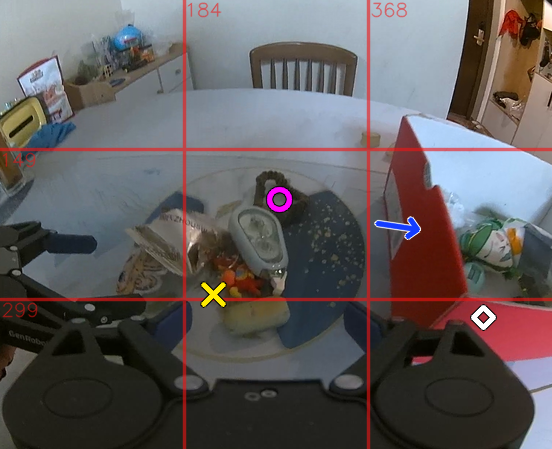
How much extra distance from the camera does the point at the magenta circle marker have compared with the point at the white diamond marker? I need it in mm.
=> 205 millimetres
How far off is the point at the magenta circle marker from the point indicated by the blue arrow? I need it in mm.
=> 170 millimetres
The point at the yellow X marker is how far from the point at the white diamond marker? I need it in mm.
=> 212 millimetres
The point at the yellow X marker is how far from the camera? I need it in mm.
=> 234 millimetres
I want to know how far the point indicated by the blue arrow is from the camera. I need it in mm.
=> 187 millimetres
